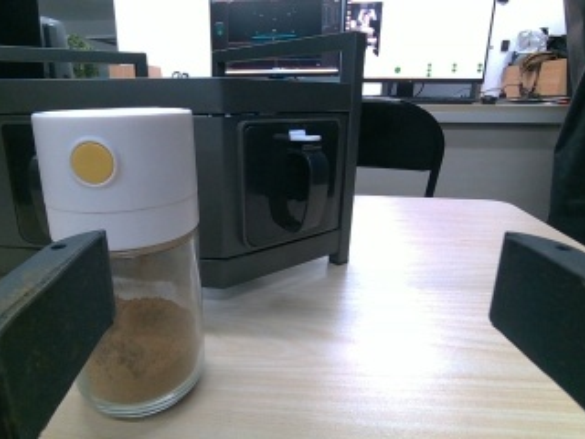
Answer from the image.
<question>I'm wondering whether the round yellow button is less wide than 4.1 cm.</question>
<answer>yes</answer>
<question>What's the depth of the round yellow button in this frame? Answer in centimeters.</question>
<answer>~16.2 cm</answer>
